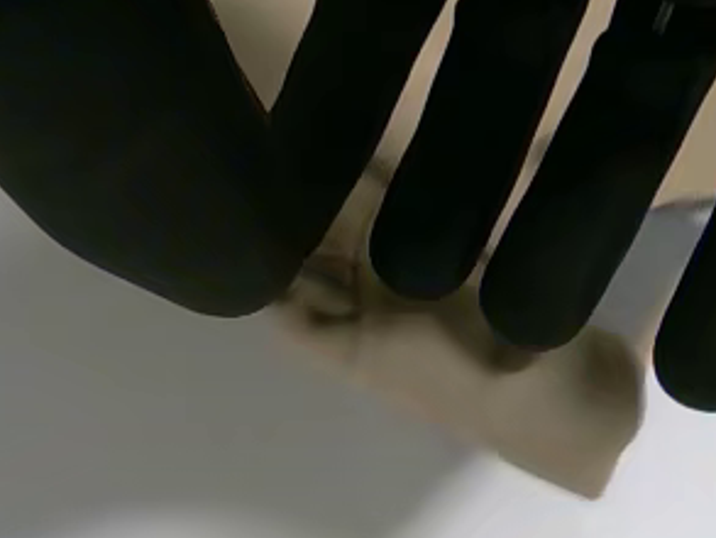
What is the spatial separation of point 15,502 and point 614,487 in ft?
0.584

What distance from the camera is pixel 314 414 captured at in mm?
223

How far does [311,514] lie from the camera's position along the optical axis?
212 millimetres

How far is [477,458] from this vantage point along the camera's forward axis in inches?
9.81

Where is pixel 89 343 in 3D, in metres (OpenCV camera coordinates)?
(-0.054, 0.015, 0.198)

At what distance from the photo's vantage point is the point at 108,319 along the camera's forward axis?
0.203 m

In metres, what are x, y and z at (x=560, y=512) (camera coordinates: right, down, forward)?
(0.057, 0.068, 0.263)

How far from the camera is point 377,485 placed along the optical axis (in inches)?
8.90

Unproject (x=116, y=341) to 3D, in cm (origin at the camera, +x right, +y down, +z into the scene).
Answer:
(-5.0, 1.5, 20.2)

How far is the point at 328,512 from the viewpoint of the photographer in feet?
0.705

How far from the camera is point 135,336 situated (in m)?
0.205

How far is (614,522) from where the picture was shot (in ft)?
0.911

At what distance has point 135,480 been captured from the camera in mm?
192
